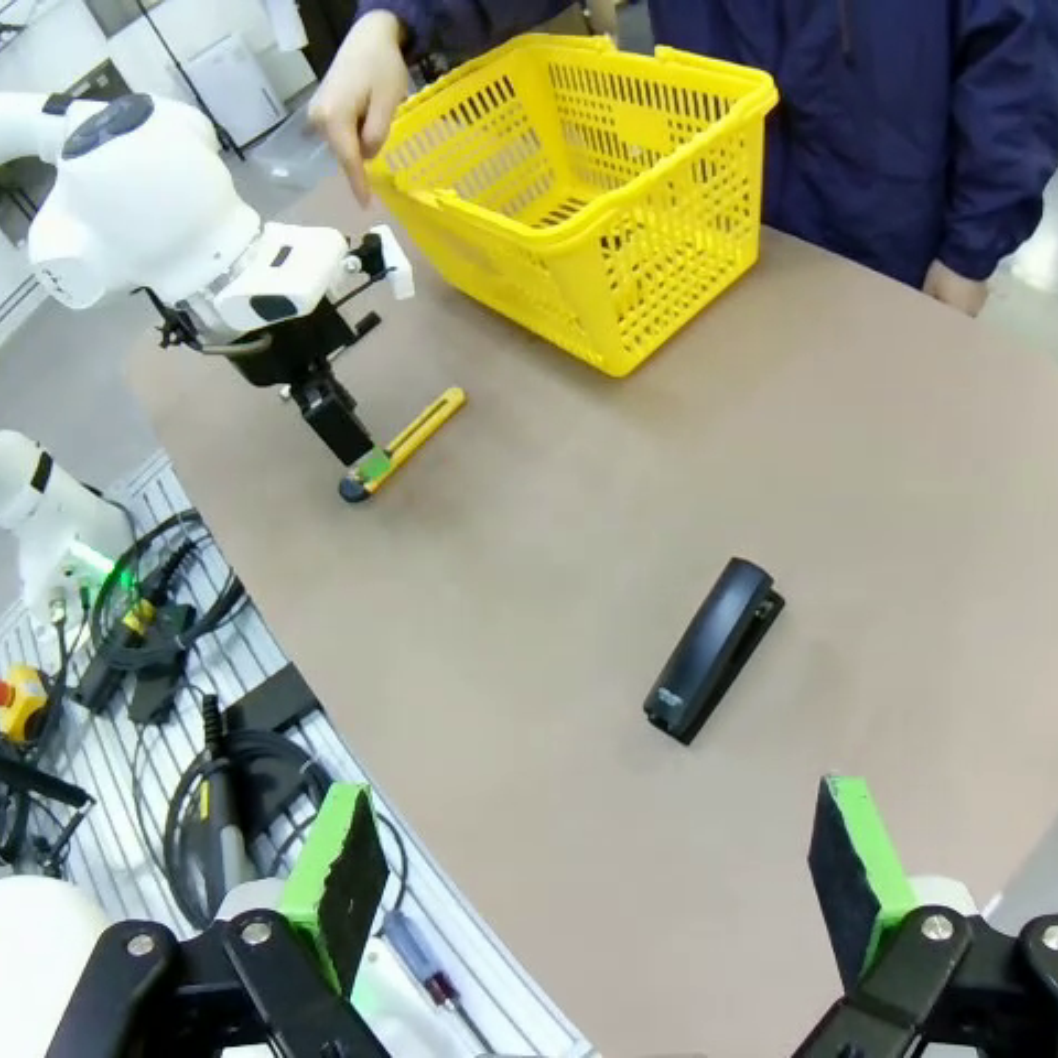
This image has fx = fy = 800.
Give me the range from the camera to the stapler at column 715, row 646.
A. 48.0 cm
B. 21.8 cm
A.
The stapler at column 715, row 646, length end to end?
A. 7.7 cm
B. 5.1 cm
C. 11.7 cm
C.
